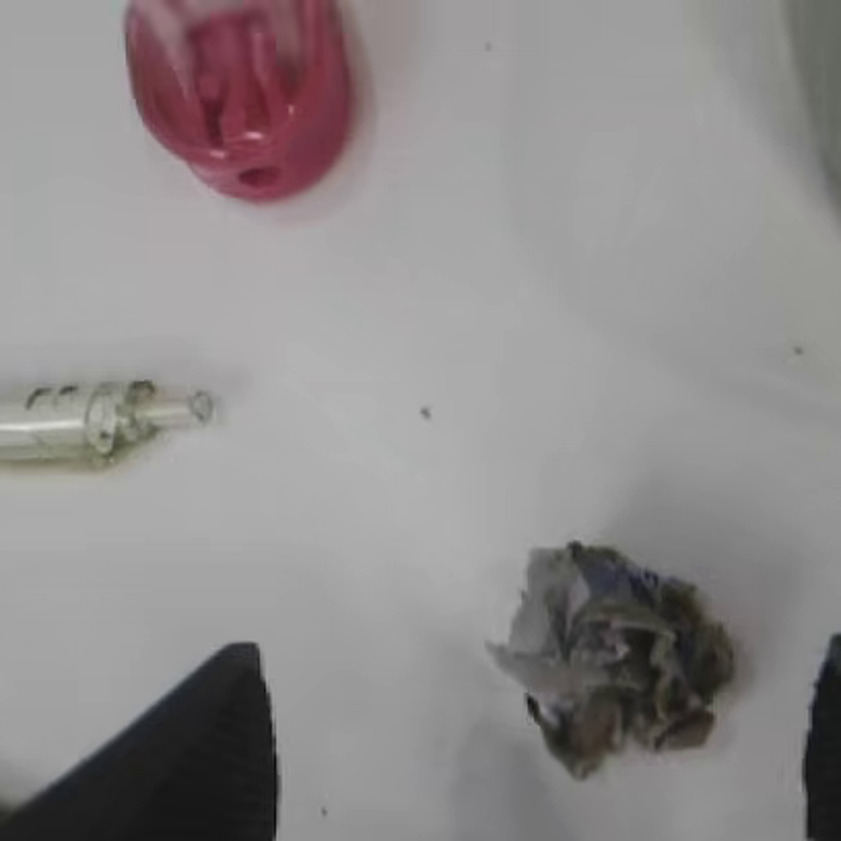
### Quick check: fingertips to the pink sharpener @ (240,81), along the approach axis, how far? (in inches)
approximately 4 in

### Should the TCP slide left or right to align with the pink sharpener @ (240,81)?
left

